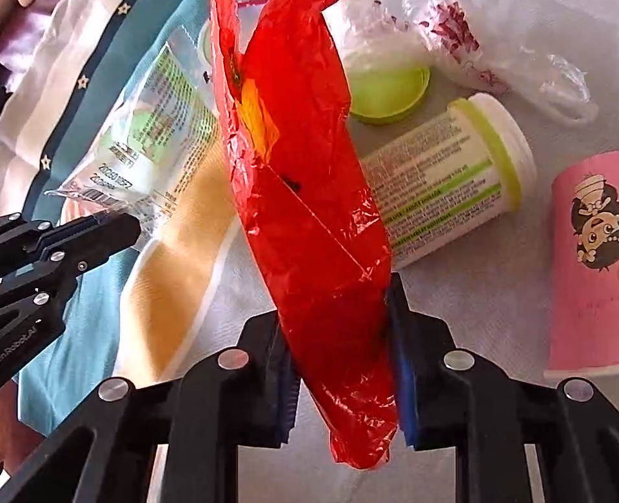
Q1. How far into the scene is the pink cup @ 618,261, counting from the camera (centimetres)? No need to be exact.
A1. 11

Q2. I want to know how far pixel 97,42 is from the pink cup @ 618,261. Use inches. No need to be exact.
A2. 18

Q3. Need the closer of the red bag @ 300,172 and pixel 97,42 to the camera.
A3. red bag @ 300,172

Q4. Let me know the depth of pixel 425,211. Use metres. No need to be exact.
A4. 0.15

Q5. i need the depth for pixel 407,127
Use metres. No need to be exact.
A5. 0.20

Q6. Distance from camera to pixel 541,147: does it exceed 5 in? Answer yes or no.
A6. yes

